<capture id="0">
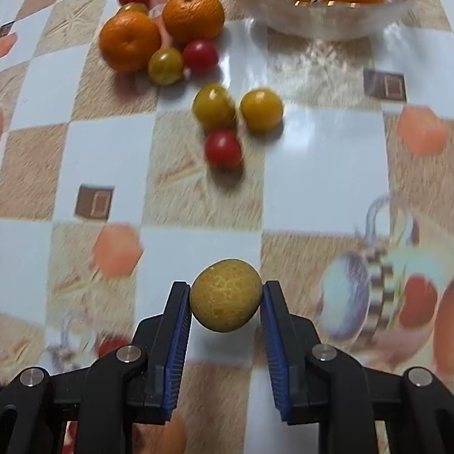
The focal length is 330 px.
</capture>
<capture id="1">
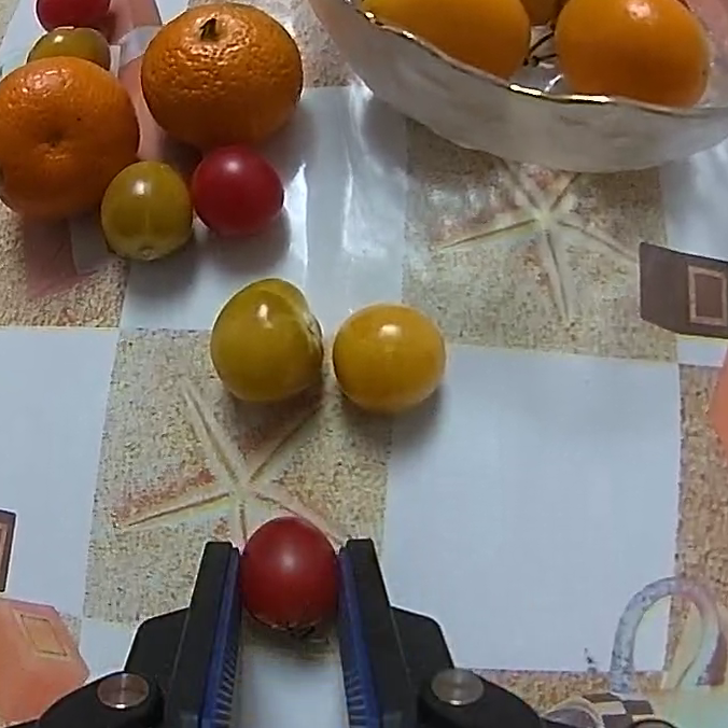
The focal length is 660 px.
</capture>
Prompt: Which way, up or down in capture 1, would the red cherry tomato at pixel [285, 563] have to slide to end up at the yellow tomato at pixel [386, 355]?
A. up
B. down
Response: A

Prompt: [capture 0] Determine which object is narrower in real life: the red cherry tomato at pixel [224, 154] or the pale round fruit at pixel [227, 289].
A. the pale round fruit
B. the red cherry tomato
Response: B

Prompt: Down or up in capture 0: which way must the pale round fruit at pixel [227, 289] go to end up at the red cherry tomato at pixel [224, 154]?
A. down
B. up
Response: B

